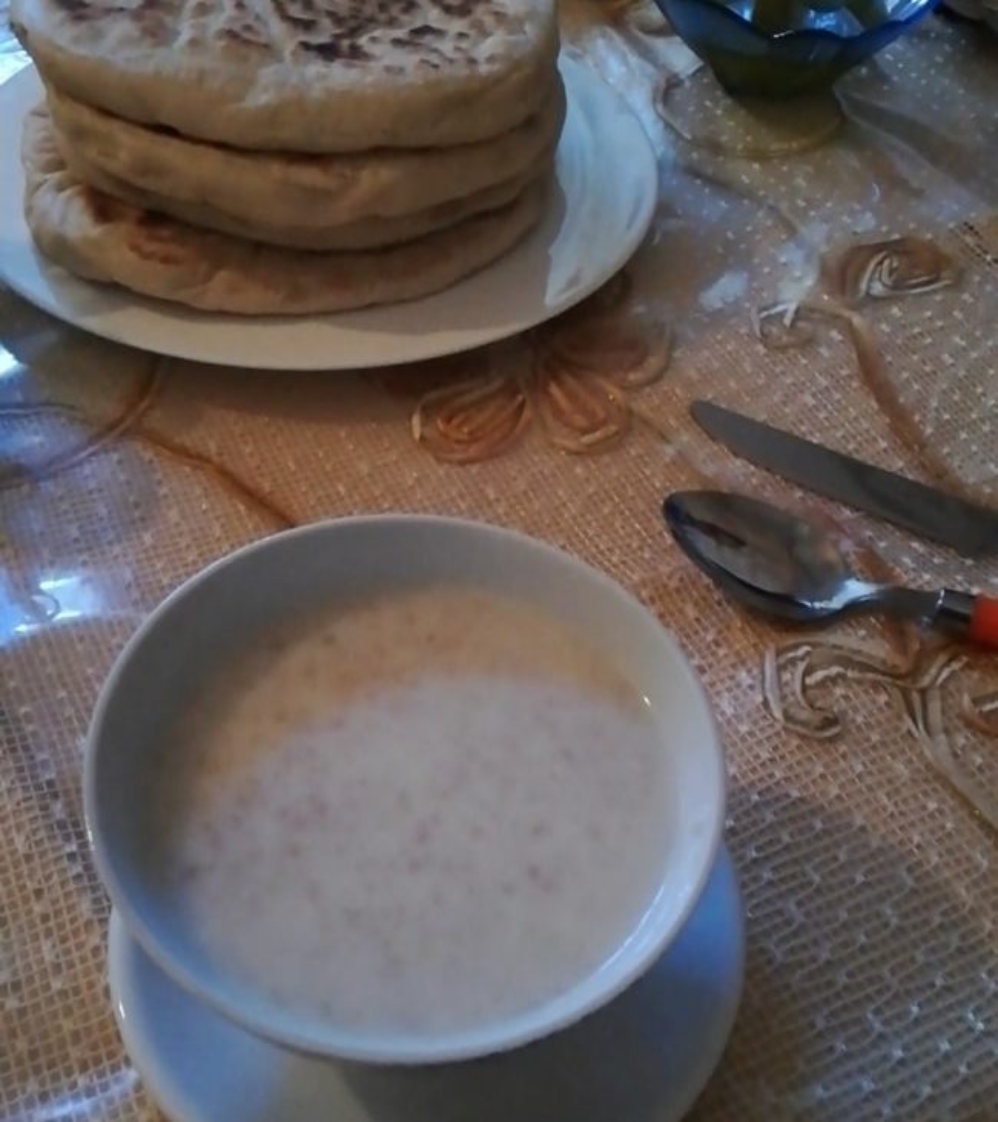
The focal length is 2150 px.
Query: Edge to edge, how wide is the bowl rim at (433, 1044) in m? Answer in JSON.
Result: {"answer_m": 0.126}
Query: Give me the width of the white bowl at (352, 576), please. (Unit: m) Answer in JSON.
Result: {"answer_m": 0.138}
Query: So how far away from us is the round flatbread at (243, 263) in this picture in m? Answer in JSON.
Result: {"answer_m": 0.652}
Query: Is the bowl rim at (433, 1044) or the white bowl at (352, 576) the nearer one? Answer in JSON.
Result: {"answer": "bowl rim"}
